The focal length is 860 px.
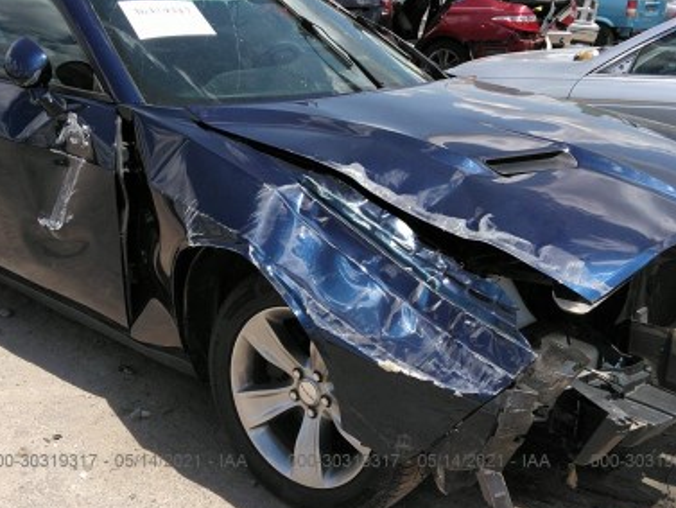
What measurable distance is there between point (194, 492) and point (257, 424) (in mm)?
351

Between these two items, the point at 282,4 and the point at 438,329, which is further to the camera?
the point at 282,4

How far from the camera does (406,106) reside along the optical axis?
3.22 m

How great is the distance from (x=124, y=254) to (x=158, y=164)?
38 centimetres

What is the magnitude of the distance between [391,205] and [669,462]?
1.59 m

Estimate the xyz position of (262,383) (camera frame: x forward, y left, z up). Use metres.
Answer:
(2.79, 0.25, -0.42)

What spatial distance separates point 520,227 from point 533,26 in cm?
887

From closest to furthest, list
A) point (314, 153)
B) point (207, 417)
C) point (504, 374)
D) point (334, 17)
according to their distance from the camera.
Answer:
point (504, 374), point (314, 153), point (207, 417), point (334, 17)

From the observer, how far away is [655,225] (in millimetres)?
2566

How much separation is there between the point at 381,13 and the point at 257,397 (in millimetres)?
7351

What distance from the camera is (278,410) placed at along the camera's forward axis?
108 inches

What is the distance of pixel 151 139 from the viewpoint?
2.86 metres

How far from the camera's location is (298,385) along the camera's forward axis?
266 cm

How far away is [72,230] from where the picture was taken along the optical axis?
10.3 ft

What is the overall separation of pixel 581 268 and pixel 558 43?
9712 mm

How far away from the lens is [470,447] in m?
2.21

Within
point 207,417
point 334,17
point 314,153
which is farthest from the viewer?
point 334,17

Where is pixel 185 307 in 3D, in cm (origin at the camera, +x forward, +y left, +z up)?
(289, 52, -18)

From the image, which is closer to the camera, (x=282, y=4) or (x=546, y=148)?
(x=546, y=148)

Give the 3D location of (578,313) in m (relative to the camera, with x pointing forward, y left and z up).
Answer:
(2.34, -0.64, -0.16)

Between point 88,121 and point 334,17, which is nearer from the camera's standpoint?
point 88,121

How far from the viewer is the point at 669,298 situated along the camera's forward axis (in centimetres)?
283

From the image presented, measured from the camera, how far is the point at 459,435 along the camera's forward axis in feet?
7.26
